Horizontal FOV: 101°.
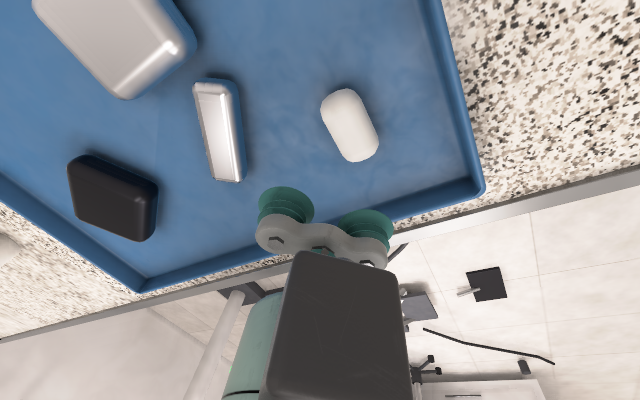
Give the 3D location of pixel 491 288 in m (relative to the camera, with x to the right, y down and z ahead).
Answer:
(1.176, 0.607, 1.805)

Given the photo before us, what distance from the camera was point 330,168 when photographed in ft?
1.247

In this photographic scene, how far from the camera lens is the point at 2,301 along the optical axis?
89.8cm

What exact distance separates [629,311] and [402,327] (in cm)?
278.5

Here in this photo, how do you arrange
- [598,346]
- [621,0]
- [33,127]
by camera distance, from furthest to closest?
1. [598,346]
2. [33,127]
3. [621,0]

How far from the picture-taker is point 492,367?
8.296 feet

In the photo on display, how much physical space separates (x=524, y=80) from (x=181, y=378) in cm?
369.2

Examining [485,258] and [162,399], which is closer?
[485,258]

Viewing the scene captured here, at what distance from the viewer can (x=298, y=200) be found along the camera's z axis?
0.469 feet

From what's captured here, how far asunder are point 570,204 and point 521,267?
1.693 ft

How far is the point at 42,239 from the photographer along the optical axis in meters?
0.623

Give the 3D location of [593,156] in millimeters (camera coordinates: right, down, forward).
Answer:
(340, -54, 328)

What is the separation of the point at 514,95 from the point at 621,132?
5.38 inches

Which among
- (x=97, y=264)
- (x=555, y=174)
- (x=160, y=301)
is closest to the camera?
(x=555, y=174)

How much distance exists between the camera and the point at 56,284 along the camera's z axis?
0.760 m

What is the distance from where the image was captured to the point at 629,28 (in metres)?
0.250

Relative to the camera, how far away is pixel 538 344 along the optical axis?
7.144 feet

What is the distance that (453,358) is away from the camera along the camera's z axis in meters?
2.528

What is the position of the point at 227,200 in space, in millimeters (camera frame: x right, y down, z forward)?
(-157, 1, 448)

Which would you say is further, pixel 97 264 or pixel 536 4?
pixel 97 264

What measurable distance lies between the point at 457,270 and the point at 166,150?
1.877 metres

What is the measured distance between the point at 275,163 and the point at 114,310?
30.93 inches

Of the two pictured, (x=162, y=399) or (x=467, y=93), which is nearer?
(x=467, y=93)
